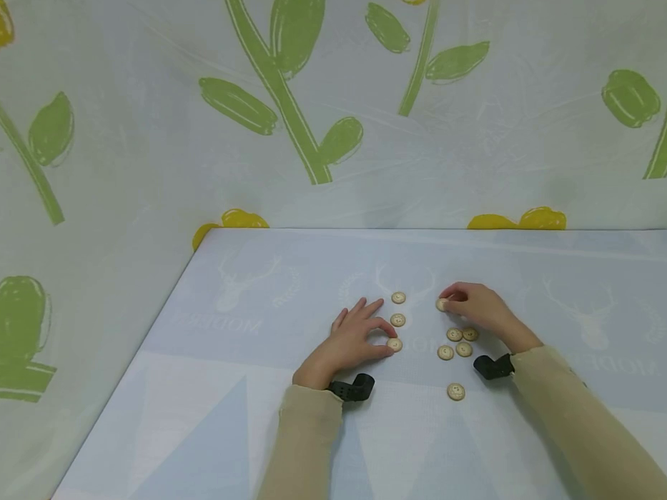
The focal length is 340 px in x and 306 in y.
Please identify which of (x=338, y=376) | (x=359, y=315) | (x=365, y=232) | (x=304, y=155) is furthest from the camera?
(x=365, y=232)

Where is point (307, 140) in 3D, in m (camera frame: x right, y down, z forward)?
(-0.043, -0.207, 0.583)

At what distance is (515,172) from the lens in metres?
0.569

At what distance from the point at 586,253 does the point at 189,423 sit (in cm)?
72.9

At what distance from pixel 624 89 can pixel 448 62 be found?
0.277m

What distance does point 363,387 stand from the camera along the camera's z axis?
441 millimetres

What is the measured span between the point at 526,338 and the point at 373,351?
0.684 ft

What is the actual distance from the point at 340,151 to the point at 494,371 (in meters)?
0.460

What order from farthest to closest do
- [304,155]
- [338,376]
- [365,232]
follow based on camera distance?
[365,232]
[304,155]
[338,376]

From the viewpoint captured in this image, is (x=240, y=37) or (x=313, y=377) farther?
(x=240, y=37)

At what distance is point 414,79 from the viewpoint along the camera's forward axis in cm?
48.2

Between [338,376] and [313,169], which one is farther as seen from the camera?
[313,169]

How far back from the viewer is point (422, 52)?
1.504 feet

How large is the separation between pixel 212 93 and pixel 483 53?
1.331ft

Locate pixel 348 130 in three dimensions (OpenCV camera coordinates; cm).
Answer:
(2.6, -22.1, 56.0)

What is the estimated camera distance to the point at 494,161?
21.97 inches

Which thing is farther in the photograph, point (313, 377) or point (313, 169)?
point (313, 169)

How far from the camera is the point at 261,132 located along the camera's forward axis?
0.584m

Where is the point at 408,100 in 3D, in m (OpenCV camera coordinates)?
(0.116, -0.256, 0.503)

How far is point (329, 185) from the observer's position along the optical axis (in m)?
0.643

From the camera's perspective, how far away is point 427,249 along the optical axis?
660 mm

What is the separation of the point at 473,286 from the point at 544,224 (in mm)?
291

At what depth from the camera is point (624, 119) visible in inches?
18.91
